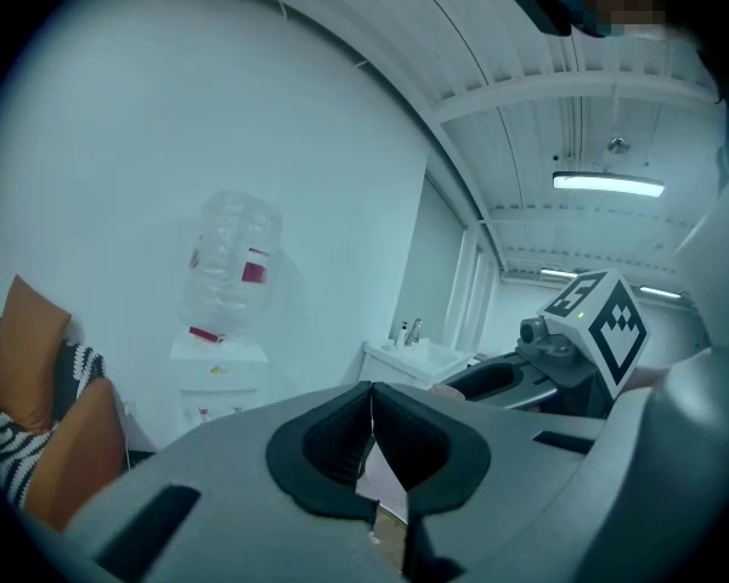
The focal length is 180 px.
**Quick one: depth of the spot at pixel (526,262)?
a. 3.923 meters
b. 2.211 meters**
a.

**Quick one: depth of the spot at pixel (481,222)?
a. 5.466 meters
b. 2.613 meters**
b.

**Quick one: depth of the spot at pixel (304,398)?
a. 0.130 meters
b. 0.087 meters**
b.

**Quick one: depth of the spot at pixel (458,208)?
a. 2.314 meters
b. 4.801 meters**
a.

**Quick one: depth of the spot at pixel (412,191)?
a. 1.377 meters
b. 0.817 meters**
a.

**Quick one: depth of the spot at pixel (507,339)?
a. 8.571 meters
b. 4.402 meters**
b.

